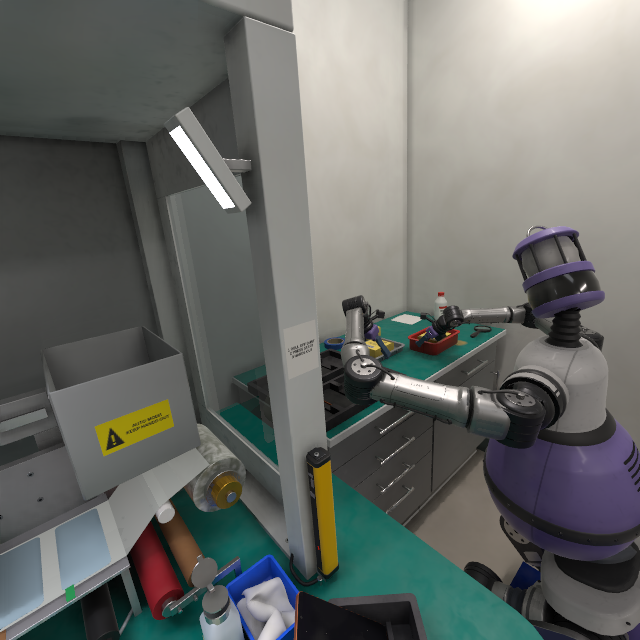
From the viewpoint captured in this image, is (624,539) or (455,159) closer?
(624,539)

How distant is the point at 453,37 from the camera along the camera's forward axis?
162.1 centimetres

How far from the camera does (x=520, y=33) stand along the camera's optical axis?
1.425m

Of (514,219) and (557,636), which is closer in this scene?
(557,636)

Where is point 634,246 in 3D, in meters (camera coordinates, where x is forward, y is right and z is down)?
(1.320, 1.234, -0.288)

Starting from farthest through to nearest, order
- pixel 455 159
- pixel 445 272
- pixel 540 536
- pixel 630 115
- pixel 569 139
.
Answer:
pixel 445 272 → pixel 455 159 → pixel 569 139 → pixel 630 115 → pixel 540 536

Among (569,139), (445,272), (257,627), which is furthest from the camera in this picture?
(445,272)

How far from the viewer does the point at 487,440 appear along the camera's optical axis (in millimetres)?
1995

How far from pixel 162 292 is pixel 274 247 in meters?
0.647

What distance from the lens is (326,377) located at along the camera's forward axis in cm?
130.6

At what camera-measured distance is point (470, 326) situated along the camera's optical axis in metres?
1.821

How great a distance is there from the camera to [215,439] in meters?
0.736

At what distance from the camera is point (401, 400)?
29.98 inches

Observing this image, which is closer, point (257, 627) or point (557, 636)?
point (257, 627)

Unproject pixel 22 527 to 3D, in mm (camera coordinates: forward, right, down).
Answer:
(650, -575, 401)

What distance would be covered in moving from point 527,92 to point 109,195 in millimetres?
1693

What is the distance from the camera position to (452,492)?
1758 millimetres

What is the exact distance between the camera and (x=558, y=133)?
141.1 cm

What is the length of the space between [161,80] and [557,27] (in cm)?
164.0

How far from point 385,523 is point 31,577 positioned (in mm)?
634

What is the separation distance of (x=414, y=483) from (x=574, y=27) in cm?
192.5

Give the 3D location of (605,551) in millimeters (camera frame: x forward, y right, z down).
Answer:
(752, 638, 517)

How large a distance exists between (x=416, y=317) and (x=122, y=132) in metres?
1.691
